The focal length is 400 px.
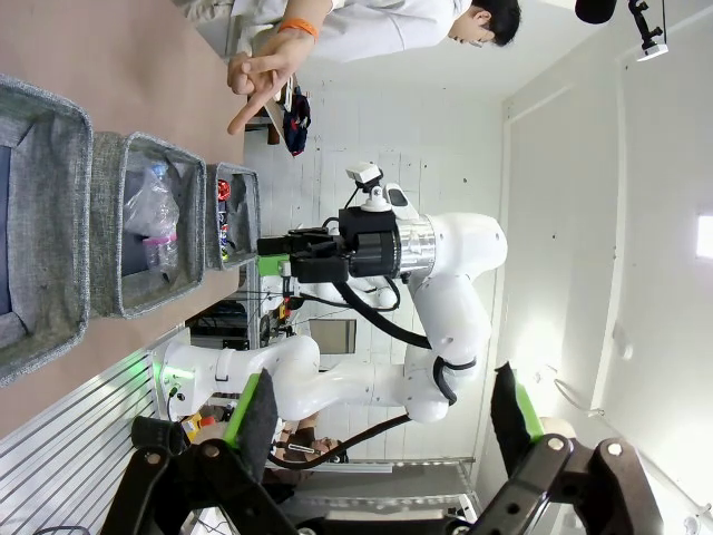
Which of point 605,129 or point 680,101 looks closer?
point 680,101

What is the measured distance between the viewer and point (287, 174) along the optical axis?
365.3 cm

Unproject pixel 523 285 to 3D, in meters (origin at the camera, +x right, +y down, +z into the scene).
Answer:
(1.358, 0.094, 3.180)

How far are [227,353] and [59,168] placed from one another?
2.407 feet

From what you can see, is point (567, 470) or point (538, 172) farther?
point (538, 172)

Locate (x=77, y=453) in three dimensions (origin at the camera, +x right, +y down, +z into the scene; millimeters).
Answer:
(-494, 312, 533)

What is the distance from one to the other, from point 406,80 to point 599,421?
3037 mm

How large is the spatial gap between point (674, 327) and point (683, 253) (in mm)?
345

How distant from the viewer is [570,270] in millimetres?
2441

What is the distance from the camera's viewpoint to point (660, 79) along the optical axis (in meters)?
1.445

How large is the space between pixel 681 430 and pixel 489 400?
254.7 centimetres

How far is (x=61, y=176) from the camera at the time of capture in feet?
1.003

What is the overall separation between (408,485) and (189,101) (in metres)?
3.864

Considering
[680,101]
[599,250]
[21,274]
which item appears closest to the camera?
[21,274]

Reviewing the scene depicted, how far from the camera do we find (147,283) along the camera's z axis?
1.919 feet

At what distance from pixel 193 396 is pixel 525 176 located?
307.4 centimetres

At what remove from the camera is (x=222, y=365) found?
94.3 cm

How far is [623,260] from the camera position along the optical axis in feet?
6.230

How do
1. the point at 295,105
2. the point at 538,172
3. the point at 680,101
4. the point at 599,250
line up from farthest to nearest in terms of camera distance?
the point at 538,172
the point at 295,105
the point at 599,250
the point at 680,101

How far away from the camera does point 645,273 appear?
1.704 m

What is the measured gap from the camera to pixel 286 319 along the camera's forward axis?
8.449 feet

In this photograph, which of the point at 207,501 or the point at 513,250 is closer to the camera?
the point at 207,501

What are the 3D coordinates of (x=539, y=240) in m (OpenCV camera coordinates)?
(1.389, -0.265, 2.905)
